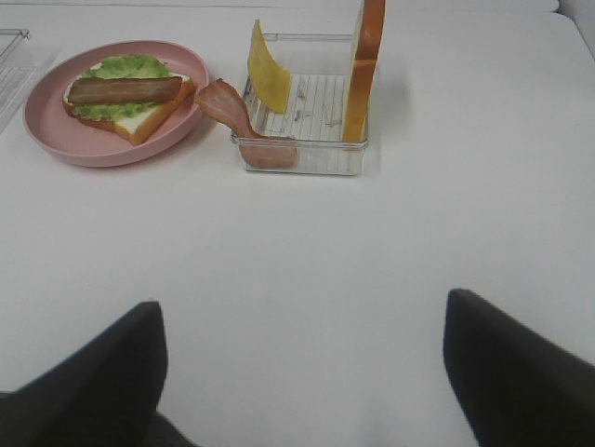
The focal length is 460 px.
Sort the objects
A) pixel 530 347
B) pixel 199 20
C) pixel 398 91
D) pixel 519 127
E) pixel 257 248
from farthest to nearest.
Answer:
pixel 199 20 > pixel 398 91 > pixel 519 127 > pixel 257 248 > pixel 530 347

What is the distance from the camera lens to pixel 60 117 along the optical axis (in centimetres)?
53.4

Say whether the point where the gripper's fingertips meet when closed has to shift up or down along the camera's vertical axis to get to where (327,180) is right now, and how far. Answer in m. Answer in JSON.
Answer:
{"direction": "up", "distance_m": 0.058}

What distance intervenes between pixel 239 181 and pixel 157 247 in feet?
0.343

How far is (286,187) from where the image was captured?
18.24 inches

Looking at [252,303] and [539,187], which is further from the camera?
[539,187]

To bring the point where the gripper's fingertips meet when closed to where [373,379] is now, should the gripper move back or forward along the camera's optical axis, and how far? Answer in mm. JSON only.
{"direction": "forward", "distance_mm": 220}

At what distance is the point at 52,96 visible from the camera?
0.547m

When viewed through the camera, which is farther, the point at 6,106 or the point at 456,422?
the point at 6,106

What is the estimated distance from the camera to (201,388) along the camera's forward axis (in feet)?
1.119

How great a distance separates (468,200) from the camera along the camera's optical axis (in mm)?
444

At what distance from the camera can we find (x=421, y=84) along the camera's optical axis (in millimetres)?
562

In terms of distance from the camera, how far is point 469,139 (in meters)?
0.498

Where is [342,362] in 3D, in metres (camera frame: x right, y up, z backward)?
(0.033, -0.117, -0.349)

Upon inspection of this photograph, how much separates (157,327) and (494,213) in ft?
1.268

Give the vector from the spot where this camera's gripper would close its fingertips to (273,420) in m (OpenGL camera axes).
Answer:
(-0.017, -0.117, -0.205)

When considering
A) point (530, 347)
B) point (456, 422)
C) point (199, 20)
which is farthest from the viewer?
point (199, 20)

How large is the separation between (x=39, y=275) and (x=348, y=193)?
288mm

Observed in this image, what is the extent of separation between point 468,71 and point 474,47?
0.184ft

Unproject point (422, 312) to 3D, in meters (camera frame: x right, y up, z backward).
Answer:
(0.099, -0.084, -0.372)

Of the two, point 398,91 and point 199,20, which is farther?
point 199,20

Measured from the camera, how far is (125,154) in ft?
1.529

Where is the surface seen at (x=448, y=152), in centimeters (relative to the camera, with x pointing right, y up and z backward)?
(15.7, 5.6, -48.7)

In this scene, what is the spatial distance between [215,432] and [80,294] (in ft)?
0.547

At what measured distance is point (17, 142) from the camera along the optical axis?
0.521 meters

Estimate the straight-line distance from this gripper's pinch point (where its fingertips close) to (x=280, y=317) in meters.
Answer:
0.261

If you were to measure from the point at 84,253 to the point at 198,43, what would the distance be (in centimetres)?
34.6
